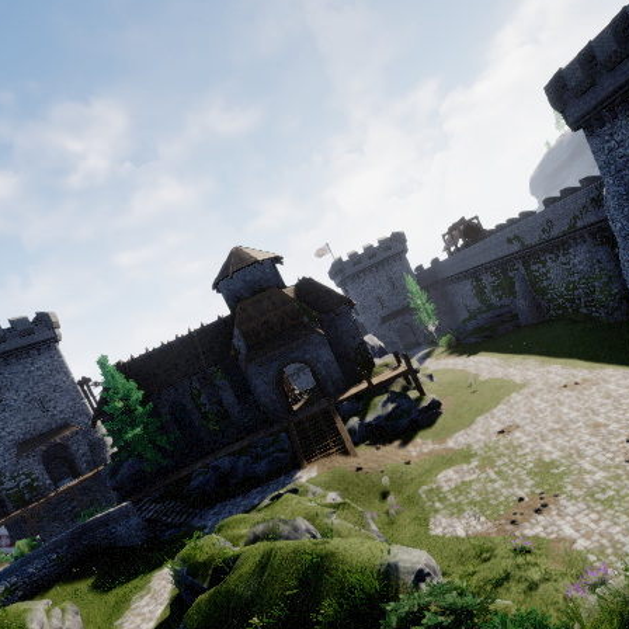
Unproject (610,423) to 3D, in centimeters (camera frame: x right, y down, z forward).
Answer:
(1300, 483, 1883)

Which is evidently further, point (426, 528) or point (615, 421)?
point (615, 421)

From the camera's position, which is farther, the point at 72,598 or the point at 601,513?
the point at 72,598

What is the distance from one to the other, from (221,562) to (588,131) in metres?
30.2

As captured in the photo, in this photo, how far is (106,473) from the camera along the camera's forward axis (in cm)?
3163

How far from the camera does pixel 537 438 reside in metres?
20.5

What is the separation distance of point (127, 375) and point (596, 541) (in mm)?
33041

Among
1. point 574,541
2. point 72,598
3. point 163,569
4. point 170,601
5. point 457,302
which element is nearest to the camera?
point 574,541

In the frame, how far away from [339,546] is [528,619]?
5.22 meters

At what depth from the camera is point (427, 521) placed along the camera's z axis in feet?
59.0

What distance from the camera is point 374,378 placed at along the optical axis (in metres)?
33.0

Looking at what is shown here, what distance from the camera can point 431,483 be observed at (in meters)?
20.8

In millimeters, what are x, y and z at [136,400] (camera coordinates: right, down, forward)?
(-12526, 6281, 32038)

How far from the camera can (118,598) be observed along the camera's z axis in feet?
64.3

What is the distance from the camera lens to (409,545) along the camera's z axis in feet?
54.9

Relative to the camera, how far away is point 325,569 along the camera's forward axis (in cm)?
1127

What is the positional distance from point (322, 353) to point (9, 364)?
33.1 metres

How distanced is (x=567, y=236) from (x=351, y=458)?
88.3 ft

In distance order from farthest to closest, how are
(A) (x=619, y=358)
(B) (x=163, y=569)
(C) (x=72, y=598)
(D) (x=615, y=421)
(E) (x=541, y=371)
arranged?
(E) (x=541, y=371), (A) (x=619, y=358), (C) (x=72, y=598), (B) (x=163, y=569), (D) (x=615, y=421)

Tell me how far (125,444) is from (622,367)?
1359 inches

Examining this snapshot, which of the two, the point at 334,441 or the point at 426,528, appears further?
the point at 334,441

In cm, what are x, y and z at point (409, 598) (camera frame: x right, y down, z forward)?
(206, 617, 915)

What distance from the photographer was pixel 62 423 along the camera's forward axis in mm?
46438
